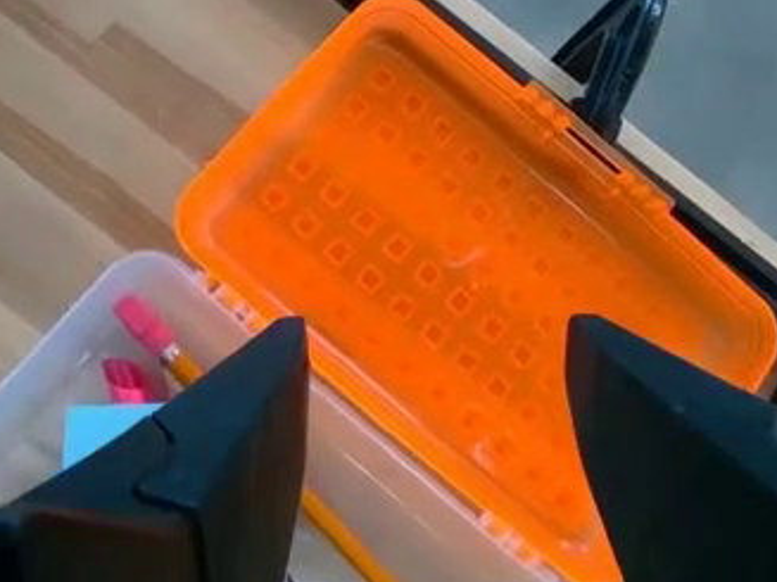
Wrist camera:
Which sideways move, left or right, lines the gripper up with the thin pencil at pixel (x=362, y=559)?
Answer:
left
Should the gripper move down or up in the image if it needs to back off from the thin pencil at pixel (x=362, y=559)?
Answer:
up
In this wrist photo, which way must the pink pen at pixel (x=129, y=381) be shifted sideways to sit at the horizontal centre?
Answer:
right
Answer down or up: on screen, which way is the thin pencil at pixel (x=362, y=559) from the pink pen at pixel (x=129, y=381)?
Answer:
down
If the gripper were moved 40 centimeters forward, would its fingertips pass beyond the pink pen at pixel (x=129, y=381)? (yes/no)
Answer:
yes
